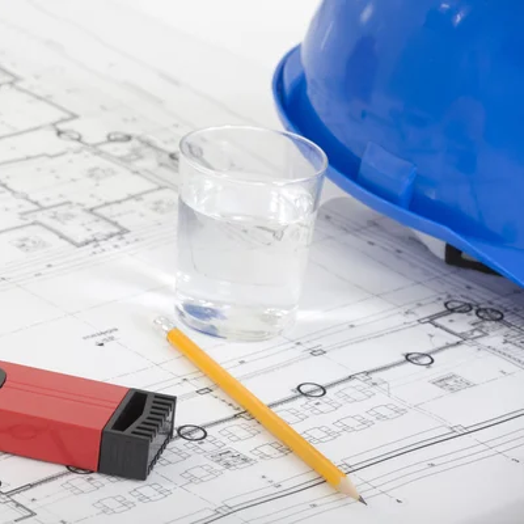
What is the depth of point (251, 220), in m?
1.319
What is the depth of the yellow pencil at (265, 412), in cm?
125.6
